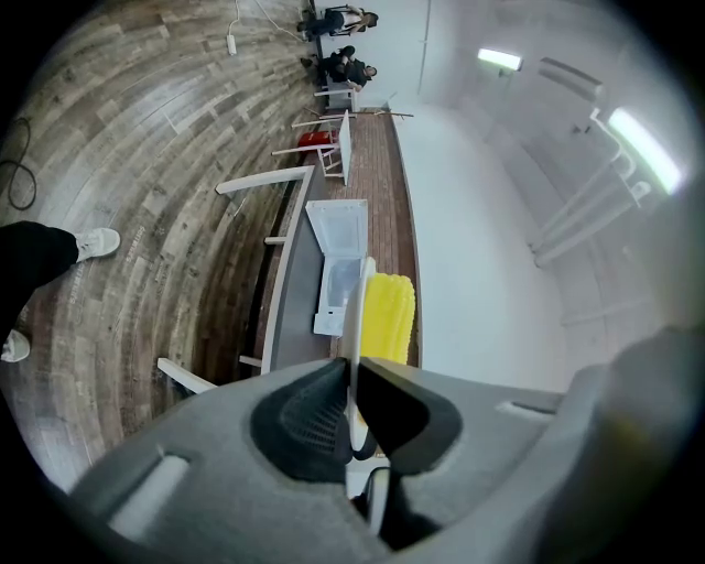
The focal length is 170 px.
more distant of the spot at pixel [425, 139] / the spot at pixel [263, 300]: the spot at pixel [425, 139]
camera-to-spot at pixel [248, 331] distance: 1.28 metres
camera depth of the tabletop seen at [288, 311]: 0.55 metres
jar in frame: no
